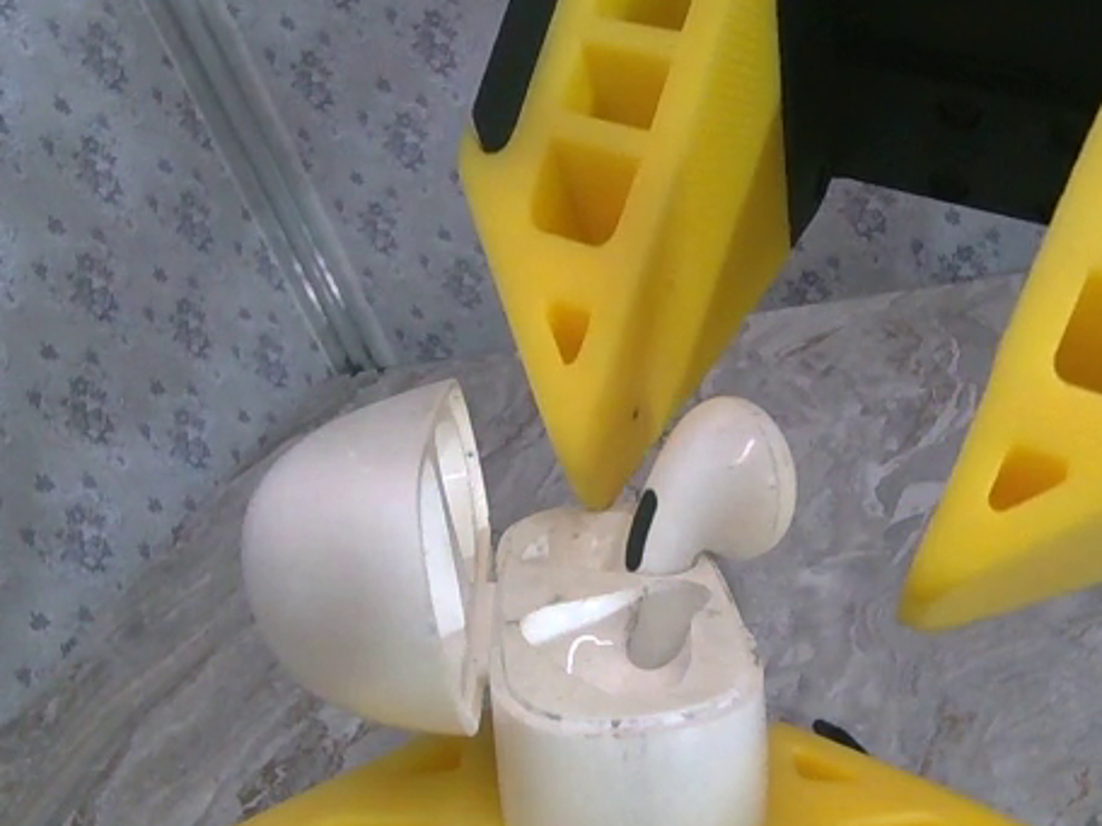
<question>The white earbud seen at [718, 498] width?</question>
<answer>about 0.5 inches</answer>
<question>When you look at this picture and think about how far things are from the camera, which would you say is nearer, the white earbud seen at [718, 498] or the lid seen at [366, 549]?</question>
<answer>the lid</answer>
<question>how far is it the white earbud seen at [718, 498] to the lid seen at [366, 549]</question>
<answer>about 1.4 inches</answer>
